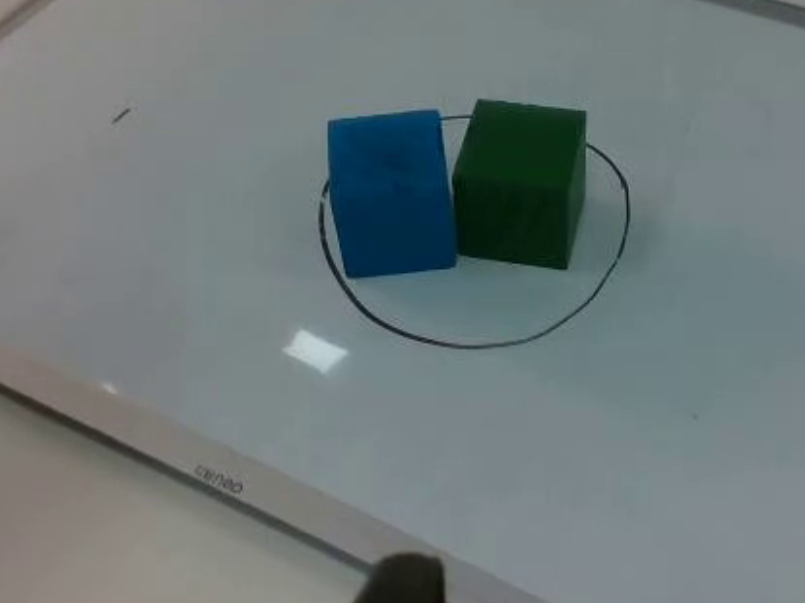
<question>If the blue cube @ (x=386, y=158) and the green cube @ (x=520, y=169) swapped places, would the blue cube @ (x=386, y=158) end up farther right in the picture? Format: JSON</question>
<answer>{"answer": "yes"}</answer>
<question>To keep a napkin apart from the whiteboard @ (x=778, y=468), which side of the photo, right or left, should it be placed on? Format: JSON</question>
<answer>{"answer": "left"}</answer>
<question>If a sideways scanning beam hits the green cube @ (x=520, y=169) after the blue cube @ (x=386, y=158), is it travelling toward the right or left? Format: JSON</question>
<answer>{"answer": "right"}</answer>
